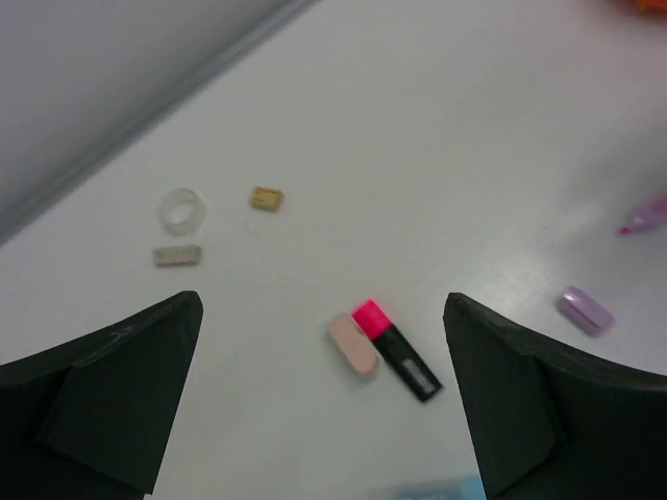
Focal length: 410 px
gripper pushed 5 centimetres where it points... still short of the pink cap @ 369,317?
yes
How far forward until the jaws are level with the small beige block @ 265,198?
25.1 centimetres
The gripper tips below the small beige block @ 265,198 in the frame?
yes
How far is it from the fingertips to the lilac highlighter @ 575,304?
30.0 centimetres
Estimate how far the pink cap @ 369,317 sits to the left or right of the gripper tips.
right 3.6 centimetres
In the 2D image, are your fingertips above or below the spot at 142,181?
below
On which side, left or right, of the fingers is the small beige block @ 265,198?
left
